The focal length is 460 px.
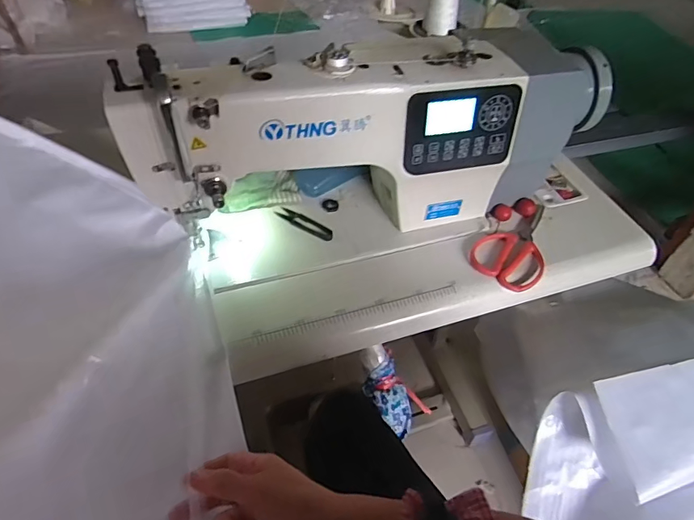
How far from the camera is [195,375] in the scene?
50.4 centimetres

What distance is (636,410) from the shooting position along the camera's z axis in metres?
0.603

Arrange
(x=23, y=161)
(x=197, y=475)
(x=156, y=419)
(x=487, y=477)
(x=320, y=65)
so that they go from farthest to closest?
1. (x=487, y=477)
2. (x=23, y=161)
3. (x=320, y=65)
4. (x=156, y=419)
5. (x=197, y=475)

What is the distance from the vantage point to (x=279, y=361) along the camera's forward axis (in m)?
0.540

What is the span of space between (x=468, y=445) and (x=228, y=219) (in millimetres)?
892

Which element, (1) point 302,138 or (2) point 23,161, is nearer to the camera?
(1) point 302,138

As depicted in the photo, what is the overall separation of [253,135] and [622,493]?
660 mm

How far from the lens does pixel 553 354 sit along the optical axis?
0.864 meters

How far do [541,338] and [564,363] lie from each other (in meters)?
0.062

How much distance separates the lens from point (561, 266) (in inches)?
25.24

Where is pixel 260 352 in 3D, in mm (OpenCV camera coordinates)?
(-98, 106, 535)

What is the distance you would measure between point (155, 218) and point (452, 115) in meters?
0.398

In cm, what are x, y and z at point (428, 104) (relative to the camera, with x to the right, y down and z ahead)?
(9.5, -18.0, 52.5)

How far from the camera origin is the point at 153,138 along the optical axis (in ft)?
1.562

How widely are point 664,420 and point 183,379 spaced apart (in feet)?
2.006

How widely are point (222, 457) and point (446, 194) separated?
1.423ft

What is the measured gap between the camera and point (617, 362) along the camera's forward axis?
2.588ft

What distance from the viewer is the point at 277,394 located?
1.191 metres

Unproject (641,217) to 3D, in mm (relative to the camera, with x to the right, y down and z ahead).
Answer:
(1280, -185, 1909)

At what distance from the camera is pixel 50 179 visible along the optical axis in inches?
22.82

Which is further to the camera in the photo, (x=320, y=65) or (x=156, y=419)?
(x=320, y=65)

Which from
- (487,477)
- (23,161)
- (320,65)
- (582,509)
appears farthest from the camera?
(487,477)

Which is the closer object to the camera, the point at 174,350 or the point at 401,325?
the point at 174,350
